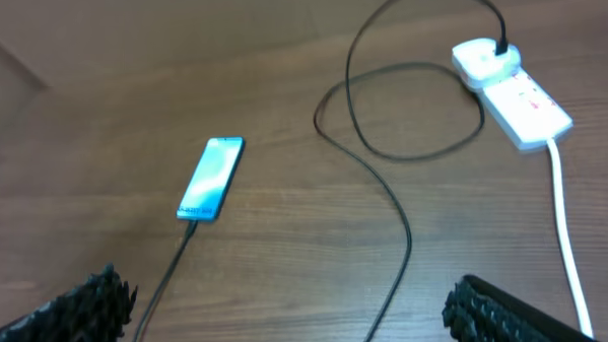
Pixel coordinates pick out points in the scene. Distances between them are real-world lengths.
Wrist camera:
d(the spot at 142,71, the spot at 154,305) = 63 cm.
distance between the spot at 42,151 and the spot at 403,285 = 84 cm.
the spot at 50,331 / the spot at 593,251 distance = 44 cm.
nearest pick (the spot at 42,151, the spot at 403,285) = The spot at 403,285.
farther object (the spot at 50,331 | the spot at 154,305) = The spot at 154,305.
the spot at 556,215 distance to camera = 36 cm.
the spot at 593,251 observed depth = 34 cm.
